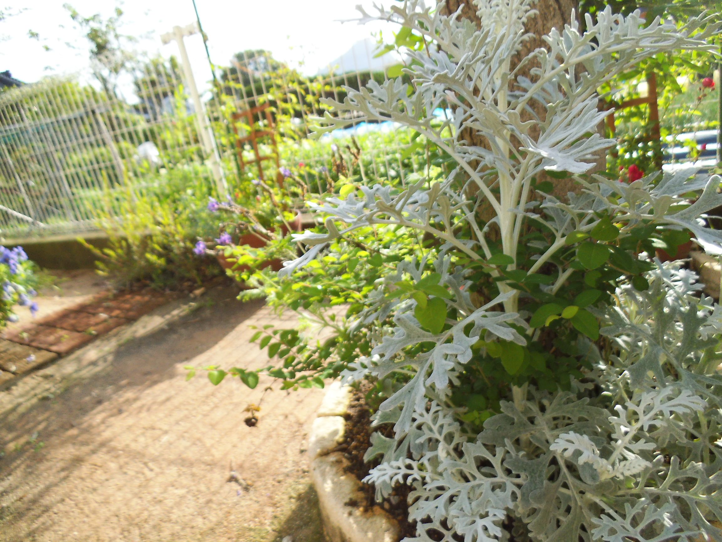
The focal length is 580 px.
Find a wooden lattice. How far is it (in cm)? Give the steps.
Pixel: (256, 136)
Edge pixels: (254, 107), (259, 178)
Size in pixels = sqrt((259 - 254)**2 + (178 - 107)**2) = 71 px
Physical size ~ 40.8 cm
Distance = focal length * physical size / size in pixels = 580 * 40.8 / 71 = 333.3 cm
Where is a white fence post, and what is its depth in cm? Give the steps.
Pixel: (198, 105)
Edge pixels: (176, 27), (224, 197)
Size in pixels = sqrt((224 - 176)**2 + (197 - 27)**2) = 177 px
Physical size ~ 108.5 cm
Distance = focal length * physical size / size in pixels = 580 * 108.5 / 177 = 355.5 cm
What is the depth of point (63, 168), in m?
4.23
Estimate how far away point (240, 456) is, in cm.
192.3
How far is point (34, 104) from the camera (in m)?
4.13
